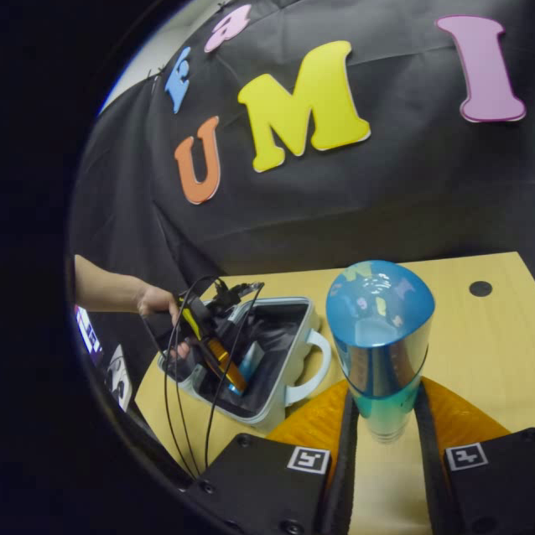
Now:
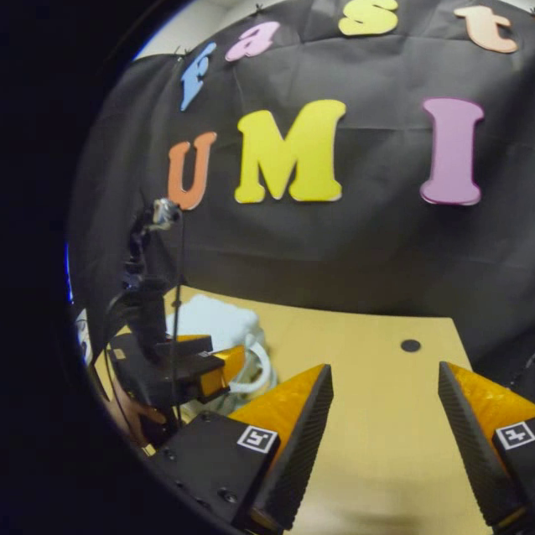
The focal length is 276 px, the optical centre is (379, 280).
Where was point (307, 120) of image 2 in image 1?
[312, 67]
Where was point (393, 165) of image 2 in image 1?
[423, 88]
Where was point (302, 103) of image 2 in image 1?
[301, 54]
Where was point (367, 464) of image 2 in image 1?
hidden
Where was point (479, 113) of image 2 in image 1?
[498, 27]
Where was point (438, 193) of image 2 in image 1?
[479, 111]
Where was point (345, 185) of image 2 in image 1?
[373, 121]
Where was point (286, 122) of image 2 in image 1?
[289, 76]
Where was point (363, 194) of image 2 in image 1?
[396, 125]
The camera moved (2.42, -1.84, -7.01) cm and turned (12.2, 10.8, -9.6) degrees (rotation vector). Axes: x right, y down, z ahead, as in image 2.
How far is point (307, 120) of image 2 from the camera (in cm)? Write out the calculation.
Same point in image 1: (312, 67)
Lens distortion: too large to triangulate
Depth by eye ≈ 66.0 cm
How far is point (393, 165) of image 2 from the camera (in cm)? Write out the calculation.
Same point in image 1: (423, 88)
Lens distortion: too large to triangulate
Depth by eye ≈ 69.1 cm
